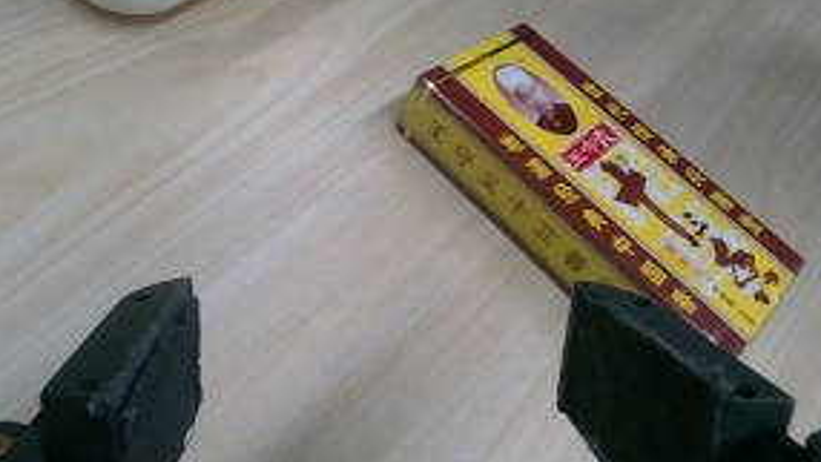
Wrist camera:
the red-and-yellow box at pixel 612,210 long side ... 11.8 centimeters.
